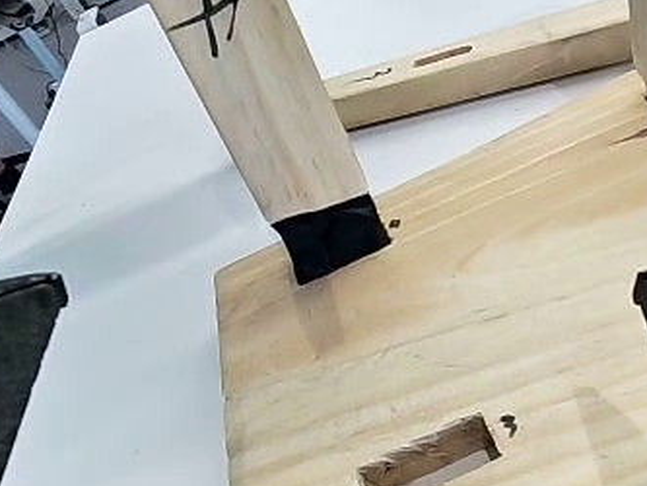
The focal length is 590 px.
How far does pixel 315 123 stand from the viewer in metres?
0.183

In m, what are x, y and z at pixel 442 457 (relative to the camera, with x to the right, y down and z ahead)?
(0.029, 0.052, 0.142)

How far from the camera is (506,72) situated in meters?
0.287

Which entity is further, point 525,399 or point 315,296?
point 315,296

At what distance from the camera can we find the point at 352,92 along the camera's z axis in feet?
1.021

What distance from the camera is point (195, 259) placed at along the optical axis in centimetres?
29.7

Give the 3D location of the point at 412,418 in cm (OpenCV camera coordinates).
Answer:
(2.2, 4.4, 14.6)

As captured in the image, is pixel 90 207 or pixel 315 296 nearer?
pixel 315 296

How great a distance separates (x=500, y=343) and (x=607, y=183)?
2.74 inches

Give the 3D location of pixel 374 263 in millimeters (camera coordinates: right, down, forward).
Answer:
(17, 7, 198)

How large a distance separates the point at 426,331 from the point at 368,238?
45mm

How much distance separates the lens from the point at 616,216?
6.83 inches

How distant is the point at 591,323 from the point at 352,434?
67 millimetres

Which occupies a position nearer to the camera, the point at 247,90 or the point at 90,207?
the point at 247,90

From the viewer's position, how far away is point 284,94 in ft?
0.582

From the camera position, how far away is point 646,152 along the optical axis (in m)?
0.189

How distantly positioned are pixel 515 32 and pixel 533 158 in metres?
0.112

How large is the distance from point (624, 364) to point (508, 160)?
0.316 feet

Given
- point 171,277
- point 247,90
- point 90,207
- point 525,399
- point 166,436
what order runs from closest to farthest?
point 525,399
point 247,90
point 166,436
point 171,277
point 90,207

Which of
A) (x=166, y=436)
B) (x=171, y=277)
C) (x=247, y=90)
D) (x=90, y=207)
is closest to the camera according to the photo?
(x=247, y=90)

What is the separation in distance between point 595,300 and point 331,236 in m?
0.084

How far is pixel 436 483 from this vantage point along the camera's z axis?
0.141 metres

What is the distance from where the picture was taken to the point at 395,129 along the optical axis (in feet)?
1.028
